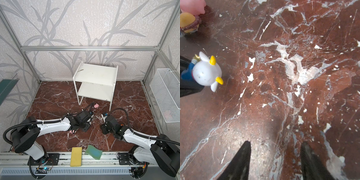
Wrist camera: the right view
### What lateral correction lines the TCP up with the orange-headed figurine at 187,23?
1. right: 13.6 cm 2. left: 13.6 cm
2

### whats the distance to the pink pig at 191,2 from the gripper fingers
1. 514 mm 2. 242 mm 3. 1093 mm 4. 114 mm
2

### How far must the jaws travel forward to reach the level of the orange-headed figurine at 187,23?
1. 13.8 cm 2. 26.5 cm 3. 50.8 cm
1

